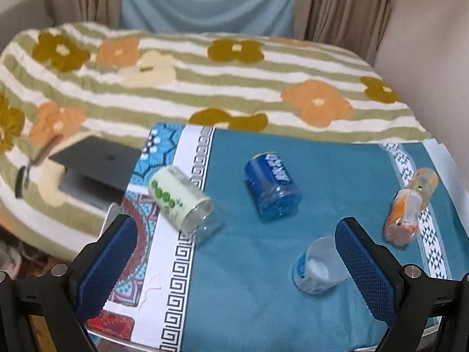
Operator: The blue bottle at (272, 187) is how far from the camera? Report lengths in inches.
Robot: 13.8 inches
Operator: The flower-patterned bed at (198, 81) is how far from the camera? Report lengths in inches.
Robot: 37.5 inches
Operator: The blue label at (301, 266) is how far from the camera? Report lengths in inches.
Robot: 11.4 inches
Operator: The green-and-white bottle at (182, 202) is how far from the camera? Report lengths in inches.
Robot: 12.7 inches
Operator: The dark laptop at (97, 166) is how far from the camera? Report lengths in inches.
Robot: 22.0 inches
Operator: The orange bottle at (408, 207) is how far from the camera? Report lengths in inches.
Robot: 13.3 inches
